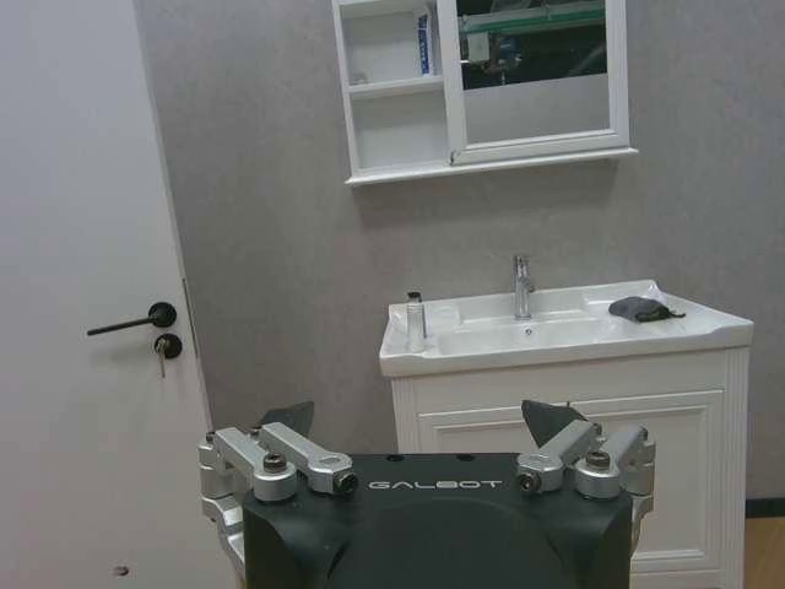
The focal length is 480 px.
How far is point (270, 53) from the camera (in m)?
1.387
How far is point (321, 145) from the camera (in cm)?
142.9
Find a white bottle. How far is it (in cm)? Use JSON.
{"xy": [415, 309], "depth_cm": 115.9}
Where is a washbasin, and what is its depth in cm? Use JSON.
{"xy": [475, 334], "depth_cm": 138.4}
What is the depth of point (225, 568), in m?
1.004
